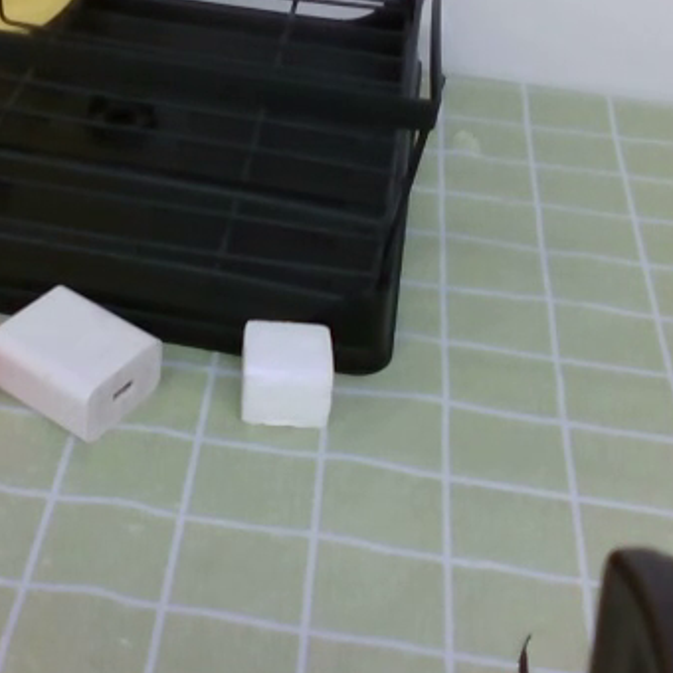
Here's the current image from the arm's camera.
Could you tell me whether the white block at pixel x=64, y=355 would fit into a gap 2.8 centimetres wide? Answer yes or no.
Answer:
No
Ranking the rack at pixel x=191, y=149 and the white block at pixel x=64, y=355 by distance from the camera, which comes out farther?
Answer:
The rack
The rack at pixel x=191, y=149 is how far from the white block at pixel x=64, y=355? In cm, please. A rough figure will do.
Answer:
18 centimetres
